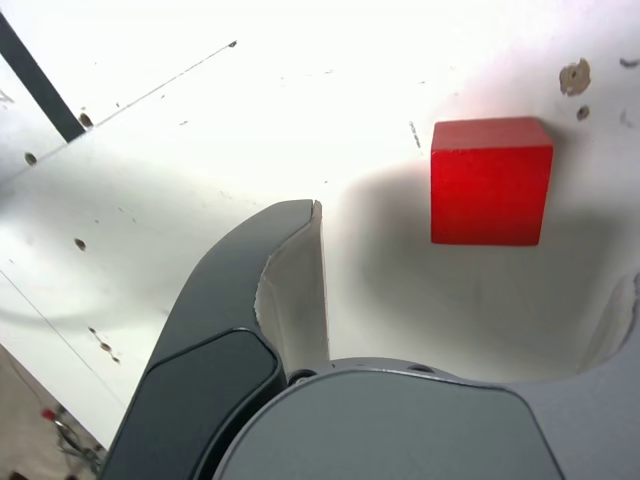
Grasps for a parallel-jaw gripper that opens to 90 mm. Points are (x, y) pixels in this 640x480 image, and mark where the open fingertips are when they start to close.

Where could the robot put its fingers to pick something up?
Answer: [[408, 171], [564, 169]]

